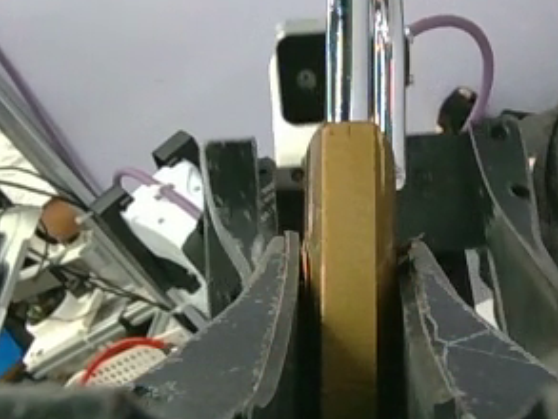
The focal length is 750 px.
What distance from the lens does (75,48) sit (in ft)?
2.849

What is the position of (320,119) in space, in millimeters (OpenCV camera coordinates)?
(18, -39, 315)

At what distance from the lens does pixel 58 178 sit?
91.6 centimetres

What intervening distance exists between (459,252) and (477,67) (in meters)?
0.597

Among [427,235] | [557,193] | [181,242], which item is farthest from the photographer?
[557,193]

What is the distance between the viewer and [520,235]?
235 millimetres

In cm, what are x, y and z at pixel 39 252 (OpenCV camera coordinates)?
(-30.6, 5.3, 100.0)

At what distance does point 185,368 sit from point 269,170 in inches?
7.83

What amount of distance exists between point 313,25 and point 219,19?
54.9 cm

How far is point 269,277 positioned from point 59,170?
2.734ft

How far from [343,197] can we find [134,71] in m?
0.788

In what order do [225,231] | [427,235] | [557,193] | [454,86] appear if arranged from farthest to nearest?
[454,86], [557,193], [427,235], [225,231]

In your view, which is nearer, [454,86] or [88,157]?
[454,86]

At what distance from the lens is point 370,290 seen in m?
0.117

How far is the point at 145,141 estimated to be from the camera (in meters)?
0.918

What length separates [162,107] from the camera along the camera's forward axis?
2.930 ft

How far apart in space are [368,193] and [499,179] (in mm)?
158

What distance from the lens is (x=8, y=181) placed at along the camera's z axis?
3.068ft

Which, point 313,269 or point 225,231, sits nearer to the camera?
point 313,269

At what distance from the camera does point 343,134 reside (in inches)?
4.86

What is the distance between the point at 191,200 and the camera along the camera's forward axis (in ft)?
1.778

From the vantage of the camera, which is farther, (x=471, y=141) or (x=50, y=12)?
(x=50, y=12)

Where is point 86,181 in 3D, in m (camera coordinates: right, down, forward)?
(-0.234, -0.035, 0.944)
